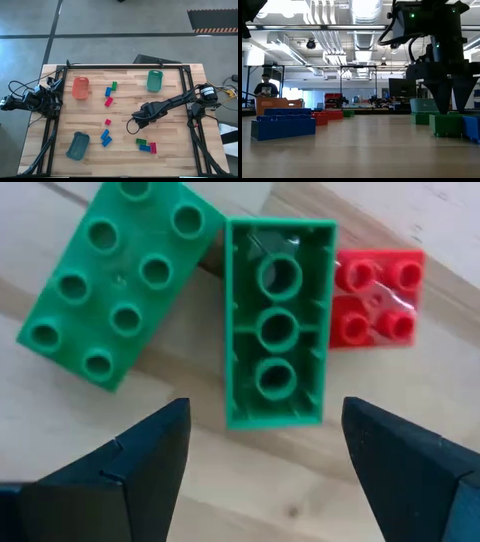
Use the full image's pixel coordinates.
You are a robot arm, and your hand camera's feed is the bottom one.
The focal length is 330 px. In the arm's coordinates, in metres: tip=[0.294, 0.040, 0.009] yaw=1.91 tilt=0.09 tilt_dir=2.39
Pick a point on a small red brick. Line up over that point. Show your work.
Small red brick: pixel (377, 296)
Where the gripper would land: (276, 414)
Error right in the image ≈ 0.032 m
Error up in the image ≈ 0.039 m
Image right, in the arm's axes = (cos(yaw), sin(yaw)) = (cos(1.91), sin(1.91)) = (-0.333, 0.943)
Image up, in the arm's axes = (-sin(yaw), cos(yaw)) = (-0.943, -0.333)
Move = error right × image right + error up × image up = 0.032 × (-0.333, 0.943) + 0.039 × (-0.943, -0.333) = (-0.047, 0.017) m
Target = tip + move = (0.294, 0.040) + (-0.047, 0.017) = (0.247, 0.057) m
Length of the move = √((-0.047)² + 0.017²) = 0.050 m
Lined up already (within 0.02 m)? 0.050 ≥ 0.02, so no
